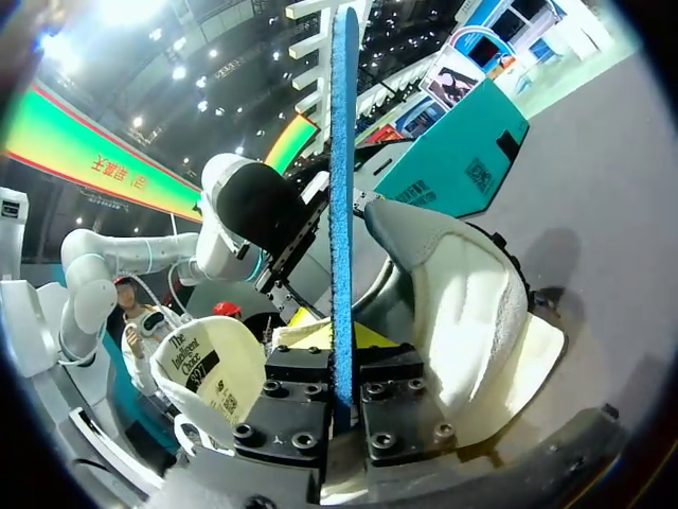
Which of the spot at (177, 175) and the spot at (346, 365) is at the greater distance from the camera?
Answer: The spot at (177, 175).
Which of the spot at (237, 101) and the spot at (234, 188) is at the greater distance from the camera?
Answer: The spot at (237, 101).
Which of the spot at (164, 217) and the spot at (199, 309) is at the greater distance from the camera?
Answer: The spot at (164, 217).
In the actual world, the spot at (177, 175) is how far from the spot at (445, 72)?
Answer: 8.36 metres.
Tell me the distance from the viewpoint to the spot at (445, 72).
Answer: 4.79 metres.
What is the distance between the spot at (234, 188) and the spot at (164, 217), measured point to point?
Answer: 6.99 metres.
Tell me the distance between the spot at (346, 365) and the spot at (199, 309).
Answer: 2.91 metres.
